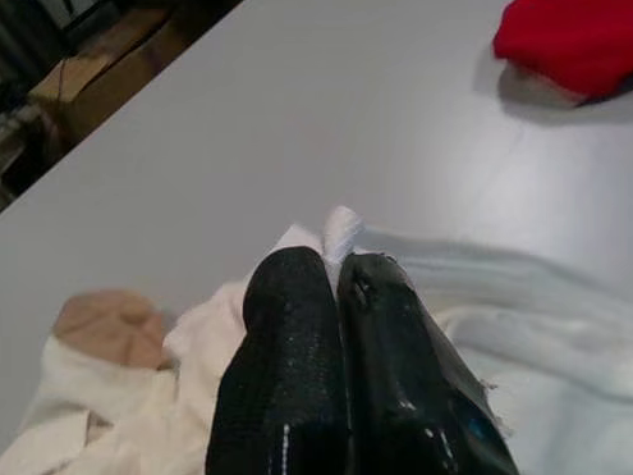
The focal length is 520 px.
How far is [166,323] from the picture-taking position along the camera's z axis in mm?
349

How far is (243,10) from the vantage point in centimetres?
70.2

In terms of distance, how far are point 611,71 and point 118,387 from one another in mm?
348

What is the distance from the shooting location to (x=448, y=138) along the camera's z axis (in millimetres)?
372

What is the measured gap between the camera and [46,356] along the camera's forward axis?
1.000ft

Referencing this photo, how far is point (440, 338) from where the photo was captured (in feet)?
0.237

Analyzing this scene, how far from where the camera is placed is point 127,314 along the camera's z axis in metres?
0.306

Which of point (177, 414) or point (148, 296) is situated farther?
point (148, 296)

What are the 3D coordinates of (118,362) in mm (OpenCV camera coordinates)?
(-111, 70, 285)

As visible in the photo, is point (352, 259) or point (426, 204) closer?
point (352, 259)

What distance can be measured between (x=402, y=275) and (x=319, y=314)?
0.020m

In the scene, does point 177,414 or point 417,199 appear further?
point 417,199

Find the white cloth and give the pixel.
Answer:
[591,362]

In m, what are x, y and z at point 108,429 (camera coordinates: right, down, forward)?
(-0.106, 0.097, 0.257)

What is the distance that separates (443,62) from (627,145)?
0.569 feet

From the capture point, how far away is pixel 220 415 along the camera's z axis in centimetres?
6.4

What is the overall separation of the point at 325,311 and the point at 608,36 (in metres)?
0.343

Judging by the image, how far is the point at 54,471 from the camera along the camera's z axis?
0.226 metres
